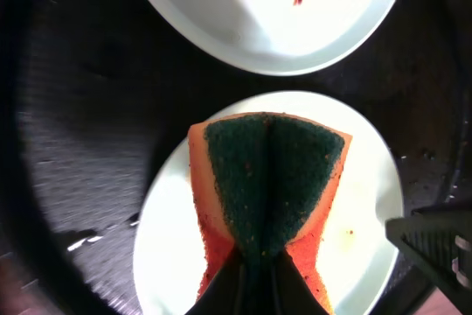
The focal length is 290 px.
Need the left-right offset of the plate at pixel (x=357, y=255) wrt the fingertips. 8.0 cm to the right.
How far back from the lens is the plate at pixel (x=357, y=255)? Approx. 22.5 cm.
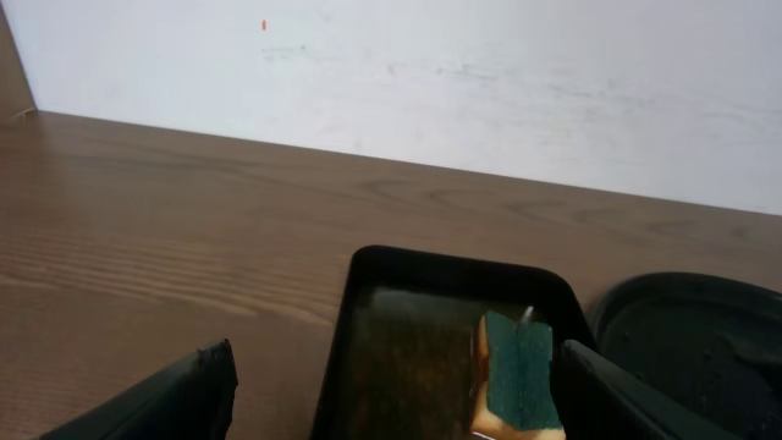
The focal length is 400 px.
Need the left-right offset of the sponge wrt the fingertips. 7.5 cm to the right.
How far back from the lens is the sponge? Approx. 24.1 cm.
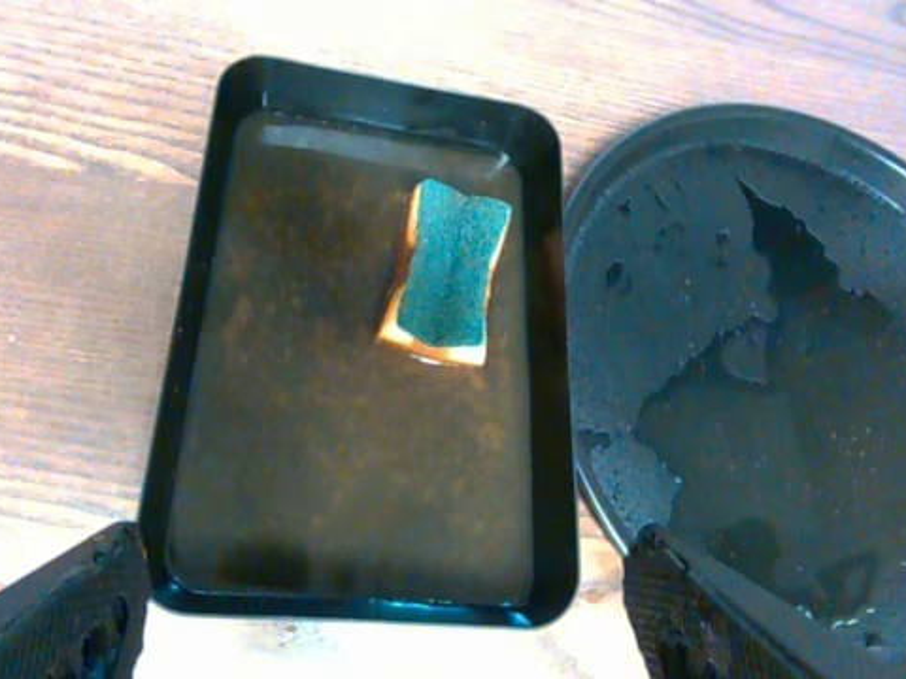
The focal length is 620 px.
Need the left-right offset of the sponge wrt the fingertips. 2.4 cm to the right.
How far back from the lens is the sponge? Approx. 30.7 cm.
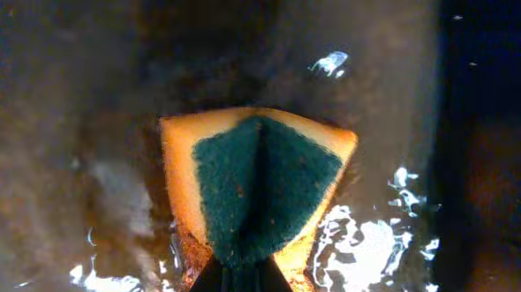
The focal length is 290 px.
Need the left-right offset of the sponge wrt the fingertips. 0.5 cm to the right.
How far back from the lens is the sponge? Approx. 8.4 cm.
